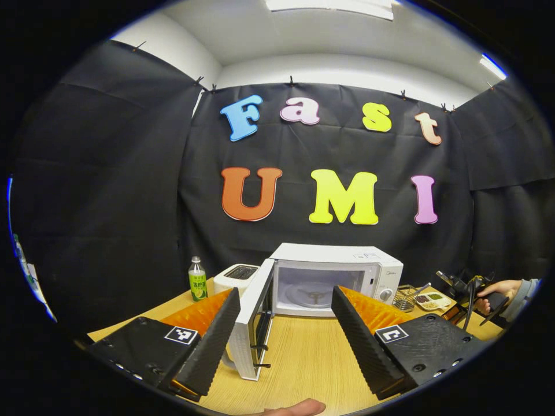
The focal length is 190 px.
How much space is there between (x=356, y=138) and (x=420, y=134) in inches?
17.79

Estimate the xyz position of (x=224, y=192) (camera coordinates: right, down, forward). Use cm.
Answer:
(-26.0, -8.7, 85.7)

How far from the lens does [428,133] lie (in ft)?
2.463

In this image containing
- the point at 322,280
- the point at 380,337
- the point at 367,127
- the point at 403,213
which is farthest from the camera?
the point at 367,127

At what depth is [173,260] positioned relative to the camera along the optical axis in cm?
79.1

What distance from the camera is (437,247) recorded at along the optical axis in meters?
0.677

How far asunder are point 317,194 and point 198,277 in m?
0.634

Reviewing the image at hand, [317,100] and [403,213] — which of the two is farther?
[317,100]

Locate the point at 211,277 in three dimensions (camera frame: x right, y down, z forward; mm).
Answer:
(-315, 369, 766)

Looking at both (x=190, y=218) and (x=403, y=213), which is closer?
(x=403, y=213)

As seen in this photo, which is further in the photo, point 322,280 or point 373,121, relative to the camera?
point 373,121

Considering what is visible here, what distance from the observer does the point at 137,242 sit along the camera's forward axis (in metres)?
0.640

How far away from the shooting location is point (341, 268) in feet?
1.471

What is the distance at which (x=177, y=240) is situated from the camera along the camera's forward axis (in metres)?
0.824

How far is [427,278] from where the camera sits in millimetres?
670

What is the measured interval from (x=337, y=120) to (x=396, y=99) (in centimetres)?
54.2

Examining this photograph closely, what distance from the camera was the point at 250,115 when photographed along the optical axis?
0.902m

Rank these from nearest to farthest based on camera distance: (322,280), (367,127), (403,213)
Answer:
(322,280) → (403,213) → (367,127)

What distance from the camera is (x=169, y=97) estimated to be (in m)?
0.690

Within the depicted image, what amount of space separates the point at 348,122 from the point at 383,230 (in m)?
0.682

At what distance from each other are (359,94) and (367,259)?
1079 millimetres

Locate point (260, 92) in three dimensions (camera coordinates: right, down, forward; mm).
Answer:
(-121, -805, 916)

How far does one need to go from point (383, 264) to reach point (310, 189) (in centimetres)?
52.2
